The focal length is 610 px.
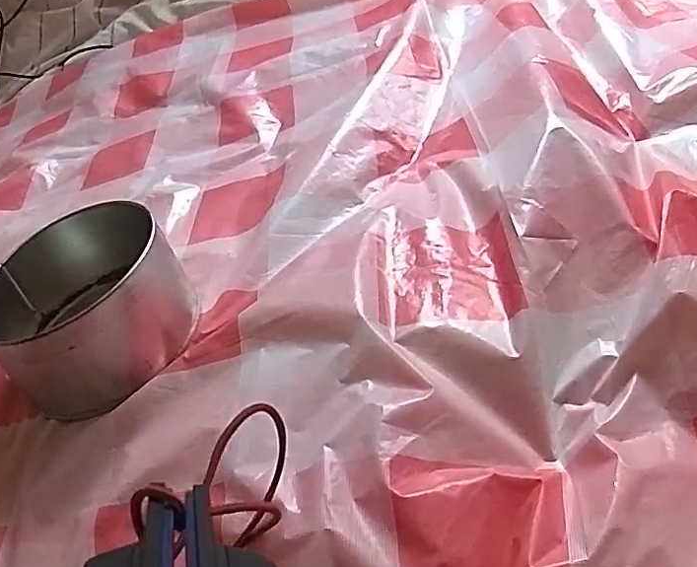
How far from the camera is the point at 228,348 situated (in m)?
0.229

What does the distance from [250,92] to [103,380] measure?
0.278 m

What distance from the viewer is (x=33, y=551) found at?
0.644 ft

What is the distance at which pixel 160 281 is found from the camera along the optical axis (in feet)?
0.815

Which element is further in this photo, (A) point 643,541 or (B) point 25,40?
(B) point 25,40

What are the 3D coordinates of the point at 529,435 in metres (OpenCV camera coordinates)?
(0.061, 0.046, 0.187)

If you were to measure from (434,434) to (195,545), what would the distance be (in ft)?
0.338

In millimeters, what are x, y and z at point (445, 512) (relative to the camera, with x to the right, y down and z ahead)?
(30, 62, 161)

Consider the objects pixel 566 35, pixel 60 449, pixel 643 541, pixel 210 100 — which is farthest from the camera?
pixel 210 100

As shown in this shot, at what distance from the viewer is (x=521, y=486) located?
0.547 feet

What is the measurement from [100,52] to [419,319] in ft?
1.884

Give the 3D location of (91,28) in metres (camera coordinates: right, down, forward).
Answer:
(-0.328, -0.363, 0.730)

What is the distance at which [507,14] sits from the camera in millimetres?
395

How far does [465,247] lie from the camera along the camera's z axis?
0.244 meters

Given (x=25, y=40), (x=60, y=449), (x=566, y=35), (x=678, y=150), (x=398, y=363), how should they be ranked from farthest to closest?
1. (x=25, y=40)
2. (x=566, y=35)
3. (x=678, y=150)
4. (x=60, y=449)
5. (x=398, y=363)

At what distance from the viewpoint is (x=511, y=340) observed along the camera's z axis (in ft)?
0.667

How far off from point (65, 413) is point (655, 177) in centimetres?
28.0

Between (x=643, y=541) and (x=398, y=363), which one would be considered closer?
(x=643, y=541)

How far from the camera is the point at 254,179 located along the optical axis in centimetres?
35.1

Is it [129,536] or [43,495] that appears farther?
[43,495]

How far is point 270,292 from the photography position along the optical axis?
9.67 inches

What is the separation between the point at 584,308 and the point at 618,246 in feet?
0.102

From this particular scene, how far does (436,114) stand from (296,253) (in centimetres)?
13.1
